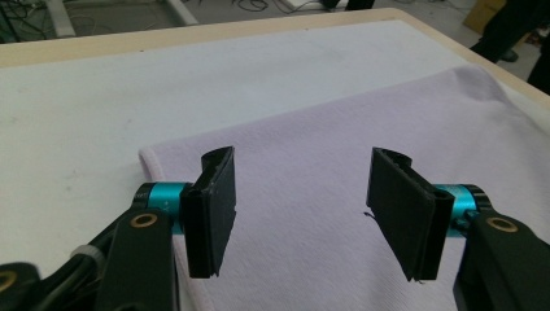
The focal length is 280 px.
<question>Please tell me the depth of pixel (192, 106) as seen from the camera. Give it in cm.</question>
<answer>22.8 cm</answer>
<question>Please tell me the depth of pixel (82, 74) as seen from the camera. Give it in cm.</question>
<answer>22.9 cm</answer>
<question>Please tell me the depth of pixel (457, 179) as seen from the camera. Give it in cm.</question>
<answer>22.8 cm</answer>
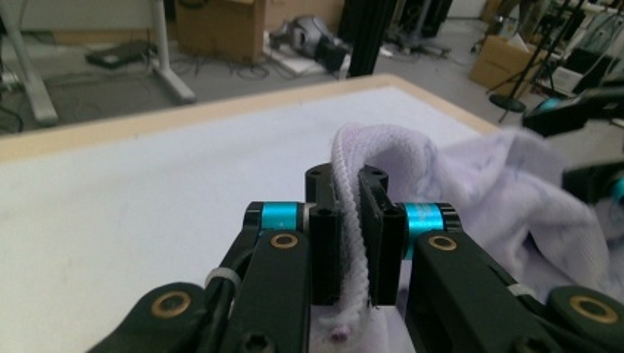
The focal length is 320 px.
<question>Please tell me the depth of pixel (465, 255) as seen from the camera. Give it in cm.</question>
<answer>6.7 cm</answer>
<question>Please tell me the depth of pixel (599, 30) as seen from the camera. Give it in cm.</question>
<answer>259.6 cm</answer>
<question>Please tell me the depth of pixel (80, 269) as seen from the camera. Give it in cm.</question>
<answer>19.2 cm</answer>
